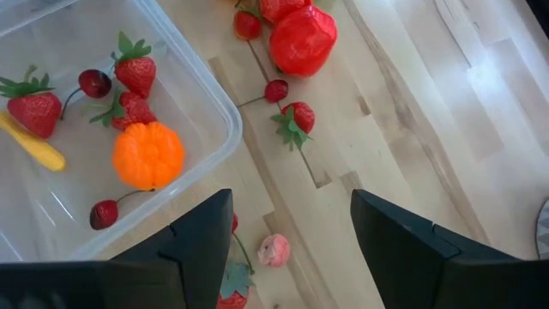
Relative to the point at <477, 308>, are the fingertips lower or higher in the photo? The fingertips are higher in the photo.
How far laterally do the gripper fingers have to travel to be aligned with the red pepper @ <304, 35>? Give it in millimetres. Around 15 millimetres right.
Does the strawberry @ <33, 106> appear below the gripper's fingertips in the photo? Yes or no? No.
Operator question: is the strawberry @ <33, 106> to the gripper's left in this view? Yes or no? Yes
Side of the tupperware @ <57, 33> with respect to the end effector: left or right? For the tupperware @ <57, 33>, it's left.
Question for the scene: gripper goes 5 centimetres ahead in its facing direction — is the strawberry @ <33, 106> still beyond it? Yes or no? Yes
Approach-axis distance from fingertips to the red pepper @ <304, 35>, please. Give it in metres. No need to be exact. Around 0.16 metres forward.
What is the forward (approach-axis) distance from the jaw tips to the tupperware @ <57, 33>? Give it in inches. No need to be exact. The tupperware @ <57, 33>: 7 inches.
